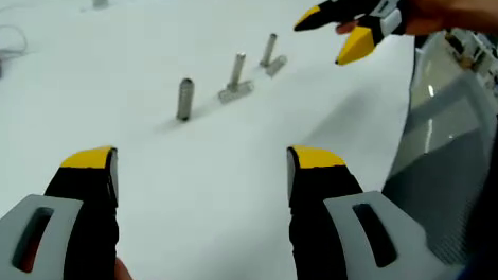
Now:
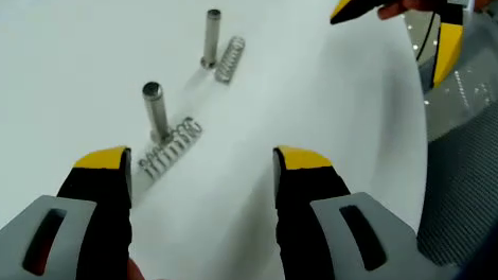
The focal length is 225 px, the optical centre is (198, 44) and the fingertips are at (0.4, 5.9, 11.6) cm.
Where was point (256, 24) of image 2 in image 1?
[301, 51]
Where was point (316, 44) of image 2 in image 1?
[341, 72]
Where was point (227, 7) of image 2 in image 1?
[282, 35]
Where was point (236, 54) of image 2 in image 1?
[279, 66]
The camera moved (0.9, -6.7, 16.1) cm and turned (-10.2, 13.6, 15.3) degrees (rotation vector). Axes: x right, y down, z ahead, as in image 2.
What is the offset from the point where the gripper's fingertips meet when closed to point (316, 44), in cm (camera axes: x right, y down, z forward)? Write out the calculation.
Match in image 1: (341, 72)
Lens distortion: too large to triangulate
Estimated depth ≈ 24.3 cm
Right of the camera ≈ 14.1 cm
Down from the camera ≈ -0.1 cm
From the fingertips = (right, down, depth) - fingertips = (14.1, -0.1, 24.3) - (0.4, 5.9, 11.6) = (13.7, -6.0, 12.7) cm
Would the fingertips close on that exact spot? no
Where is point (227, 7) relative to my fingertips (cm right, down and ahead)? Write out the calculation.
Match in image 1: (282, 35)
Lens distortion: too large to triangulate
Estimated depth ≈ 29.1 cm
Right of the camera = (x - centre x) * depth / focal length = (227 - 198) * 29.1 / 225 = 3.8 cm
Down from the camera = (y - centre y) * depth / focal length = (7 - 44) * 29.1 / 225 = -4.8 cm
From the fingertips = (right, down, depth) - fingertips = (3.8, -4.8, 29.1) - (0.4, 5.9, 11.6) = (3.4, -10.7, 17.5) cm
Would the fingertips close on that exact spot? no
